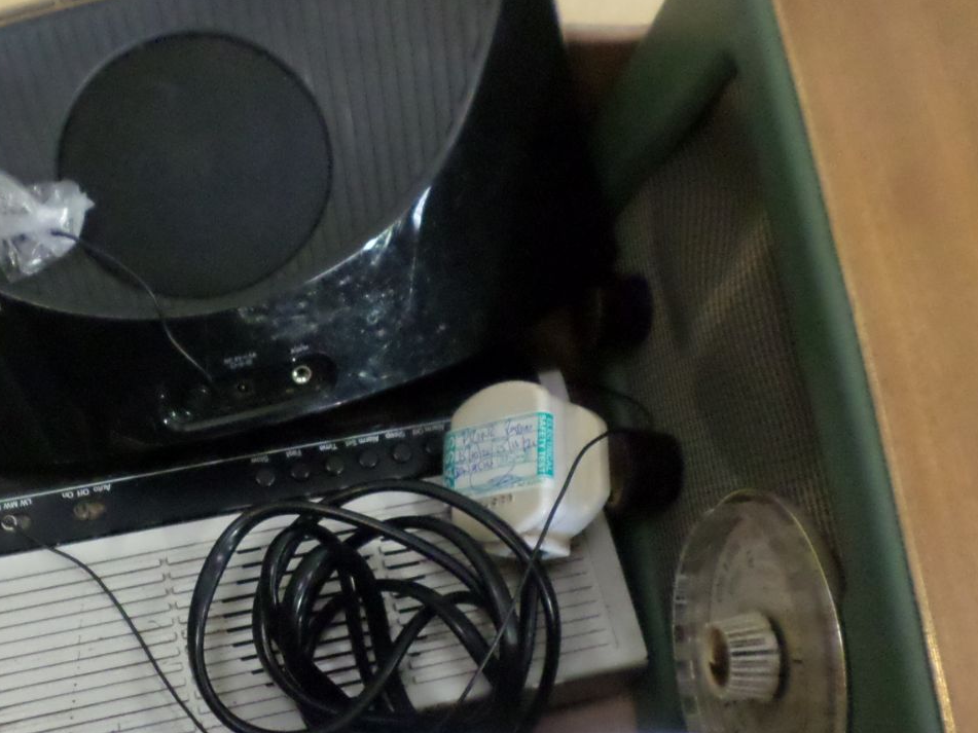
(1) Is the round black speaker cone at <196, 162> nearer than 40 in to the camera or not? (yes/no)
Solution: Yes.
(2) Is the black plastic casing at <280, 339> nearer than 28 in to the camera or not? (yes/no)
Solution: Yes.
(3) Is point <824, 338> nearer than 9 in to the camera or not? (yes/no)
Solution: No.
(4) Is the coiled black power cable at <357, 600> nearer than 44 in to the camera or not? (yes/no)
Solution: Yes.
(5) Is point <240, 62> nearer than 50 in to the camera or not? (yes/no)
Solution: Yes.
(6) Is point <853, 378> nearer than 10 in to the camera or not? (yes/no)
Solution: No.
